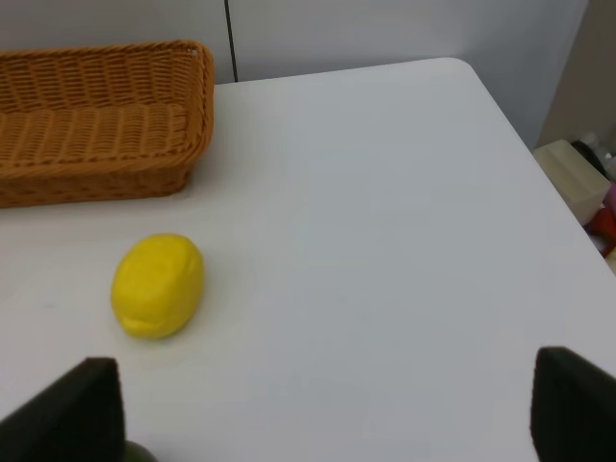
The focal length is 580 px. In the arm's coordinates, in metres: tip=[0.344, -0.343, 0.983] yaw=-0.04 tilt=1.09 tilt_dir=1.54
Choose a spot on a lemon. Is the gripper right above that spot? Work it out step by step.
Lemon: at (156, 285)
Going straight down, the gripper lands: below the image
Error right in the image ≈ -0.109 m
Error up in the image ≈ 0.179 m
Image right, in the arm's axes = (cos(yaw), sin(yaw)) = (cos(-0.04), sin(-0.04)) = (0.999, -0.040)
Image up, in the arm's axes = (-sin(yaw), cos(yaw)) = (0.040, 0.999)
Move = error right × image right + error up × image up = -0.109 × (0.999, -0.040) + 0.179 × (0.040, 0.999) = (-0.102, 0.183) m
New position = tip + move = (0.344, -0.343) + (-0.102, 0.183) = (0.242, -0.160) m
Length of the move = √((-0.102)² + 0.183²) = 0.210 m
Lined up (within 0.02 m)? 0.210 ≥ 0.02, so no
